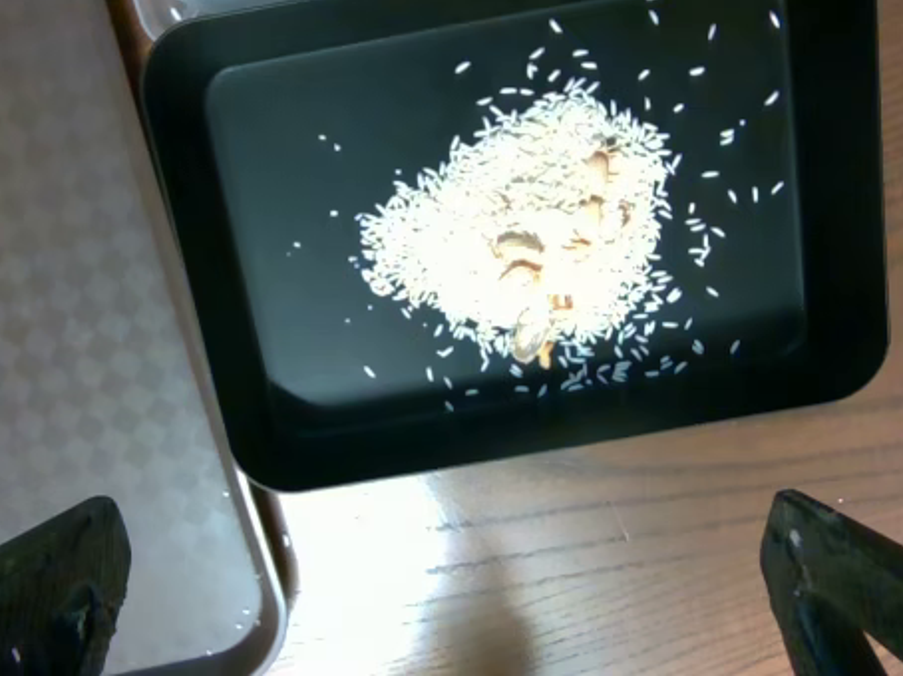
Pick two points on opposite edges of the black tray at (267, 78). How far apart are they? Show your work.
Actual size ≈ 28.1 cm
Opposite edges: (185, 261), (880, 147)
Size in pixels = √((880 − 185)² + (261 − 147)²) = 704 px
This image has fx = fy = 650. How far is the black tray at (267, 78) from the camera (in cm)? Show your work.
Depth = focal length × actual size / size in pixels = 650 × 28.1 / 704 = 25.9 cm
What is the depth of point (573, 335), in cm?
29.6
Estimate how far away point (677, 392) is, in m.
0.299
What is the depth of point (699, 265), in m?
0.292
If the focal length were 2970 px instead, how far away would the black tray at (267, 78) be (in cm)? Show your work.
Depth = focal length × actual size / size in pixels = 2970 × 28.1 / 704 = 118.5 cm
